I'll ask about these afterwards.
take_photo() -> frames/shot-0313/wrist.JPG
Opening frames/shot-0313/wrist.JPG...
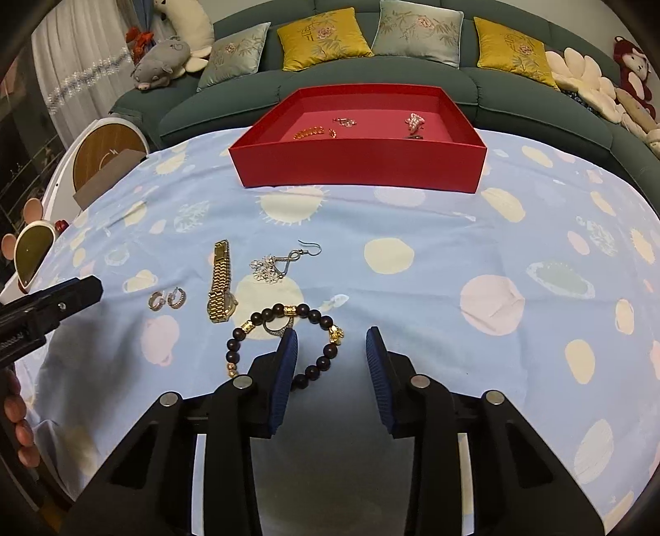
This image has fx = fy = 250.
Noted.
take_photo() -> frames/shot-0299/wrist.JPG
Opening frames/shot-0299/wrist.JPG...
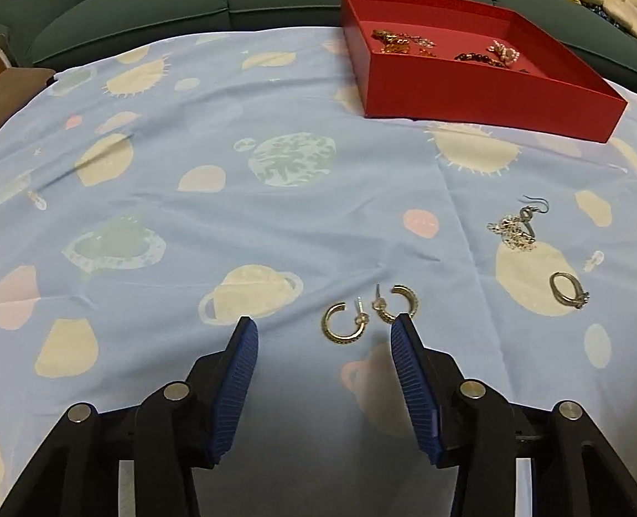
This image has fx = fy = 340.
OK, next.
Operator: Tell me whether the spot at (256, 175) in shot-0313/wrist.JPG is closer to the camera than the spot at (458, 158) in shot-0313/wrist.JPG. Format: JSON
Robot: {"value": false}
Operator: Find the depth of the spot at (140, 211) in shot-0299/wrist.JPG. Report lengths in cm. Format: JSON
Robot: {"value_cm": 17.4}
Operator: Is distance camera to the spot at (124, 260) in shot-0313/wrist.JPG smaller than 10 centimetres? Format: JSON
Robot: {"value": false}
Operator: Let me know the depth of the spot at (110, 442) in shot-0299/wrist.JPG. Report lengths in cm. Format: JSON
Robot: {"value_cm": 6.4}
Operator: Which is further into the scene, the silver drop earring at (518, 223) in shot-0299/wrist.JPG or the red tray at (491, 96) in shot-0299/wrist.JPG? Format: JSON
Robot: {"value": "red tray"}
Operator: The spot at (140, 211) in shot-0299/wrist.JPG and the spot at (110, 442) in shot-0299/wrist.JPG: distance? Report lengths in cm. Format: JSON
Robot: {"value_cm": 14.0}
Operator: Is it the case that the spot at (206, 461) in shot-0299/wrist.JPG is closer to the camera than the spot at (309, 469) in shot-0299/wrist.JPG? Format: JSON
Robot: {"value": true}
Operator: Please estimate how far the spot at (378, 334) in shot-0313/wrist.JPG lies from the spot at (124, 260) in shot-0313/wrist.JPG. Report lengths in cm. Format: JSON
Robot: {"value_cm": 27.8}
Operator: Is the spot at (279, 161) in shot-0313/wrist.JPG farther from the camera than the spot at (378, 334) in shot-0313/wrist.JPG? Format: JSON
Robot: {"value": true}
